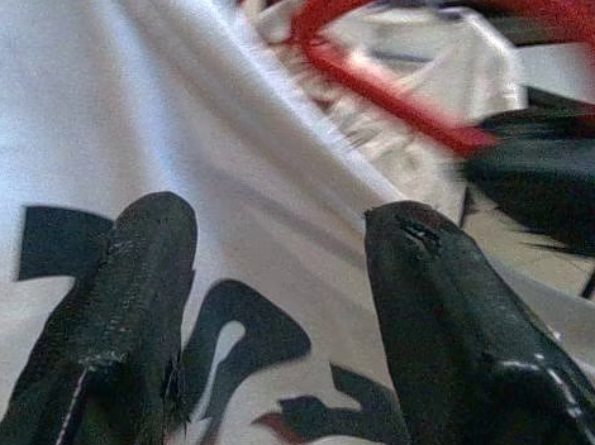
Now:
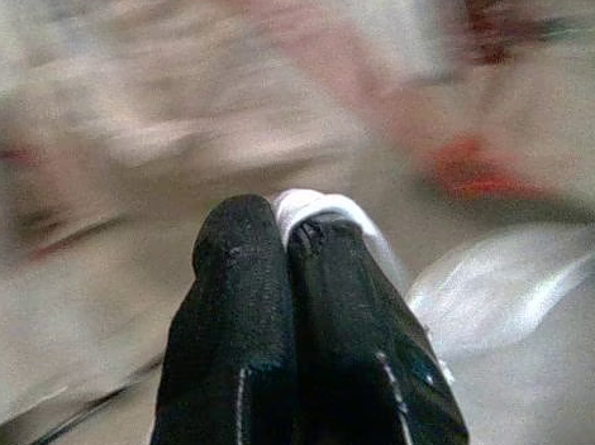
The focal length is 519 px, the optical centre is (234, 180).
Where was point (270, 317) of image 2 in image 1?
on the gripper
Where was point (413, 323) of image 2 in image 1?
on the gripper
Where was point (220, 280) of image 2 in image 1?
on the gripper
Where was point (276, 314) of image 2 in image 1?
on the gripper
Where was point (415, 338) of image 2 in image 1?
on the gripper
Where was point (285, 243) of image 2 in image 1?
on the gripper
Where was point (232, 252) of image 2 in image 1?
on the gripper
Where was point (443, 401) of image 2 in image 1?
on the gripper
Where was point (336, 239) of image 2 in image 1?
on the gripper
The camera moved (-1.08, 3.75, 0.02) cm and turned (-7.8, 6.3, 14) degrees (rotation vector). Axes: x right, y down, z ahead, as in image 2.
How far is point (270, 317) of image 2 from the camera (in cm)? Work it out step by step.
Same point in image 1: it moves with the camera, so can't triangulate
Estimated depth ≈ 6.3 cm
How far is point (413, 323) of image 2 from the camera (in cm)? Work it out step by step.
Same point in image 1: it moves with the camera, so can't triangulate
Estimated depth ≈ 6.6 cm
